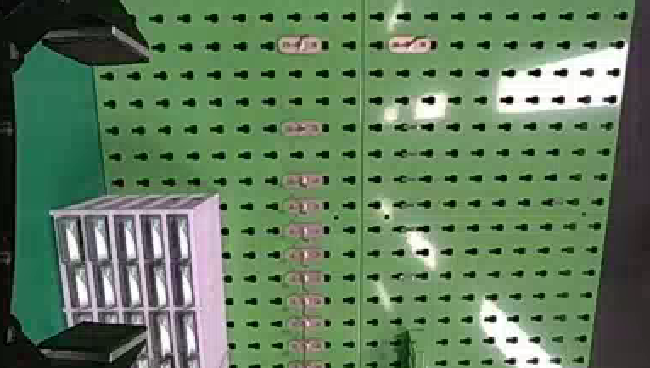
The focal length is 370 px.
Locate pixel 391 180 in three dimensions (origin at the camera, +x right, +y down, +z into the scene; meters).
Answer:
(0.129, -0.006, 0.714)

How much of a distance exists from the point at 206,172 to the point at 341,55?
0.338 m

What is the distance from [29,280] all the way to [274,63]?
0.517m

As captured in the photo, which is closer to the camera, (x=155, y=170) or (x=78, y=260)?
(x=78, y=260)

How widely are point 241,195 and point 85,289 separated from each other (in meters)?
0.298

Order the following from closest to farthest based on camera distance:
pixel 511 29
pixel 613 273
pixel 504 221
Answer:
1. pixel 511 29
2. pixel 504 221
3. pixel 613 273

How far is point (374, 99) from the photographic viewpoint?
2.330 ft

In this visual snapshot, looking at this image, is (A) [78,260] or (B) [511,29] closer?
(A) [78,260]

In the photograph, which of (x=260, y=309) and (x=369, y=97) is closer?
(x=369, y=97)

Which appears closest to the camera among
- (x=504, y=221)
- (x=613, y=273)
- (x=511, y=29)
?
(x=511, y=29)

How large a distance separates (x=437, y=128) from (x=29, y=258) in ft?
2.296

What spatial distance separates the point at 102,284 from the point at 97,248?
0.068 meters

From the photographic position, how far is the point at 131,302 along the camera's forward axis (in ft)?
1.893

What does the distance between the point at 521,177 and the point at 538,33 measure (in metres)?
0.271

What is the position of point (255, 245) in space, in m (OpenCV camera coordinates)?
(-0.139, 0.122, 0.728)

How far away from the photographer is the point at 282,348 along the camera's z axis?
782 millimetres

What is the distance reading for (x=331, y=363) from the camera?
76.9cm

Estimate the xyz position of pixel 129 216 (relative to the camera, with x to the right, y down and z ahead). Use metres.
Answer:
(-0.302, 0.050, 0.561)

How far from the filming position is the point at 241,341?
75.7 cm

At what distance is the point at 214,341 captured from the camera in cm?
66.6

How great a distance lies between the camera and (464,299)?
2.501ft

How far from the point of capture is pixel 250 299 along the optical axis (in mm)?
756

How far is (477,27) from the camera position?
676 millimetres
